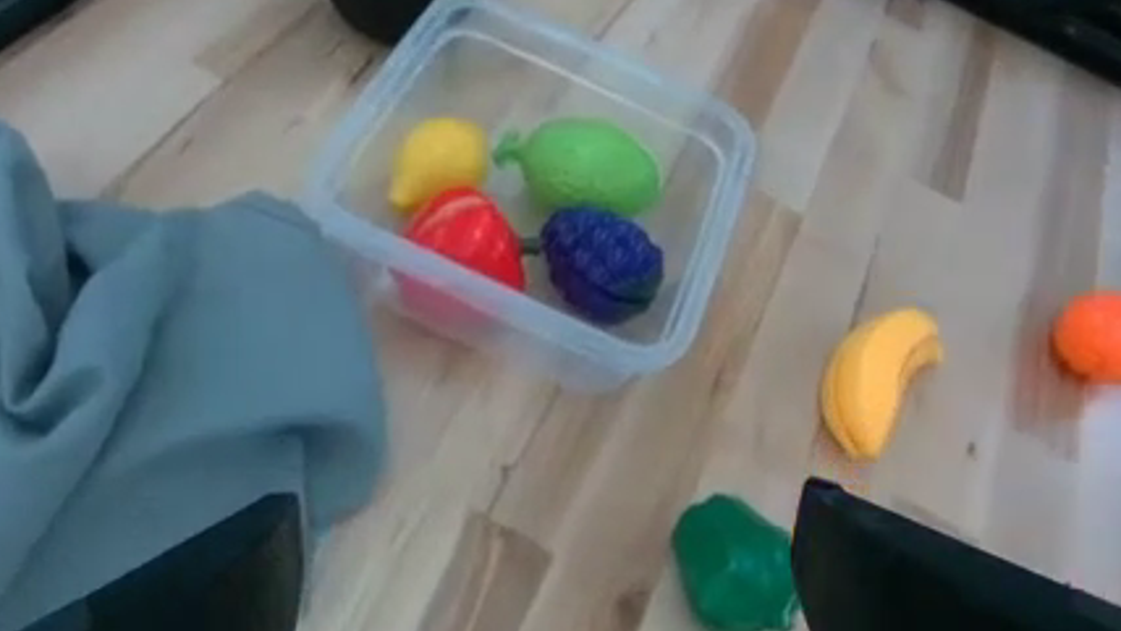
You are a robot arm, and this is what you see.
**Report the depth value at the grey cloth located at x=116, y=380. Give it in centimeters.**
28 cm

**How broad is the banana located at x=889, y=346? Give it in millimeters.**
35 mm

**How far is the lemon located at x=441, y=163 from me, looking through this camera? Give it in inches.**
16 in

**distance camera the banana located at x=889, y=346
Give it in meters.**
0.41 m

